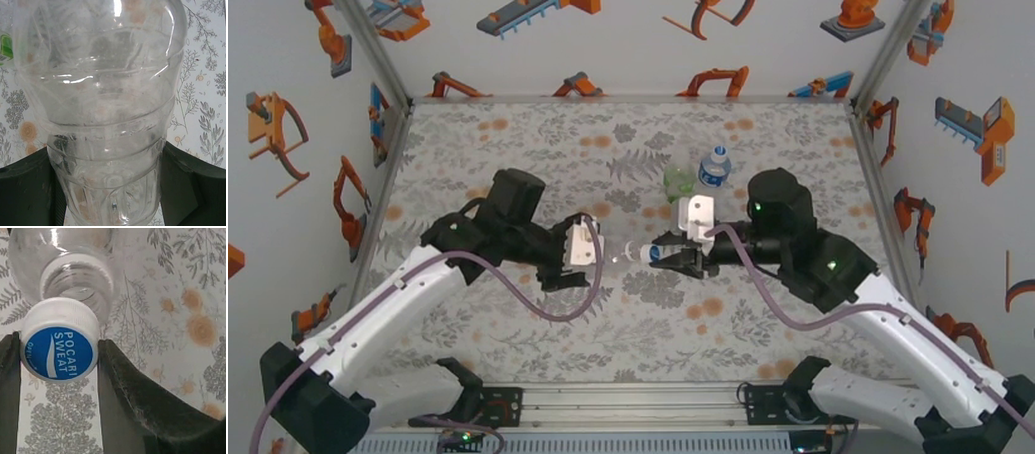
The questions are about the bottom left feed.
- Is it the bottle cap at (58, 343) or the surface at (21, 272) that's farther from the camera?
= surface at (21, 272)
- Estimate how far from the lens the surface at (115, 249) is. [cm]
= 19.3
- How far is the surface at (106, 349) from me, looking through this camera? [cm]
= 14.3
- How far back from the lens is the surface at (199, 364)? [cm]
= 51.1
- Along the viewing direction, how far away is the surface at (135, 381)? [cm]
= 10.8
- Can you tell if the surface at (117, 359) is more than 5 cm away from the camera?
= yes
